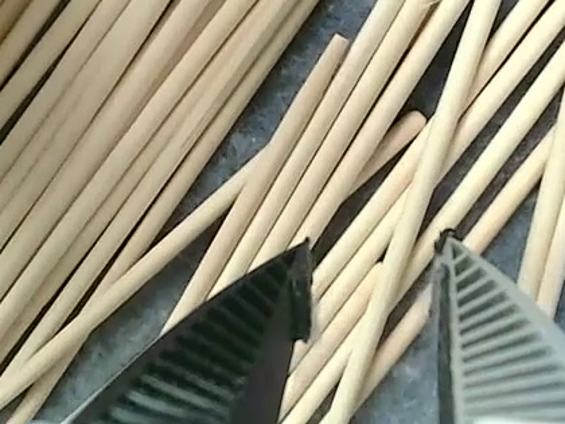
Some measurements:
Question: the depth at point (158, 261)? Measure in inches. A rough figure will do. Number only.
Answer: 6

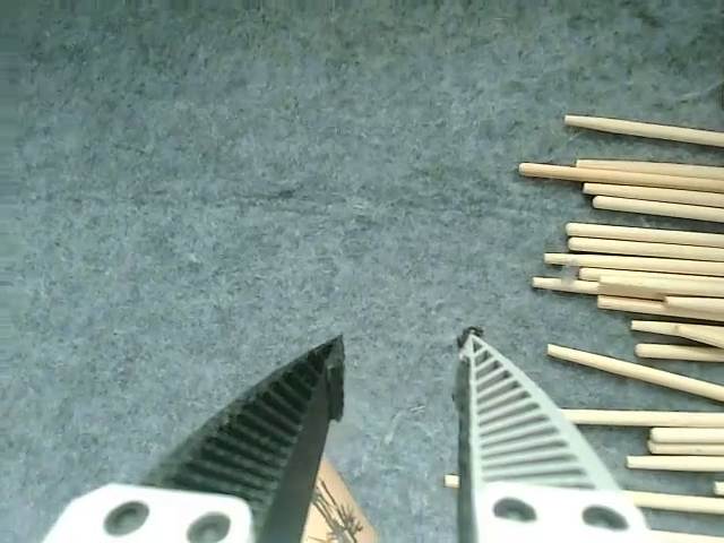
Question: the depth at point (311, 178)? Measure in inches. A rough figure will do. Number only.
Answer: 10

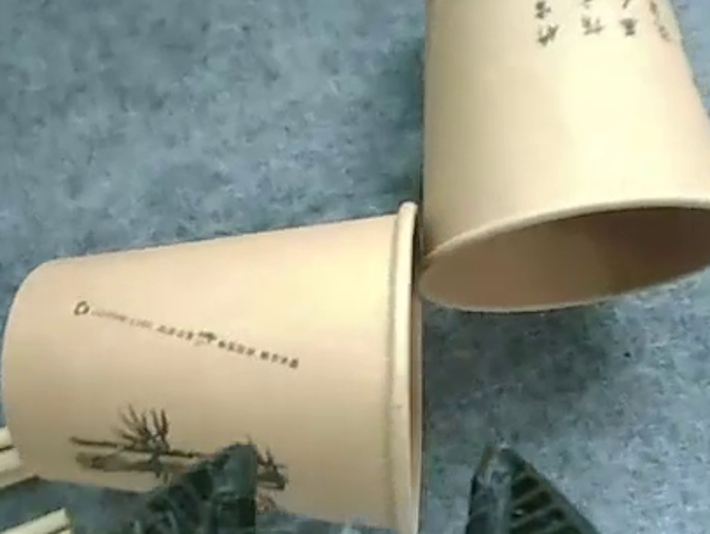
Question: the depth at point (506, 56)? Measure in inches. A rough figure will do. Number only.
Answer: 7

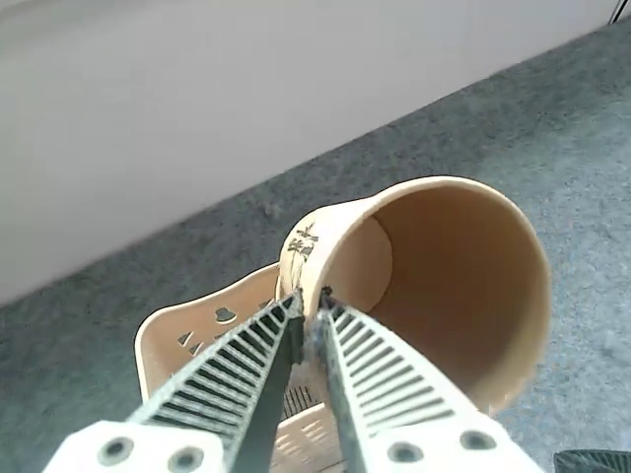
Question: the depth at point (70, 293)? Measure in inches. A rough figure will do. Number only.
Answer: 17

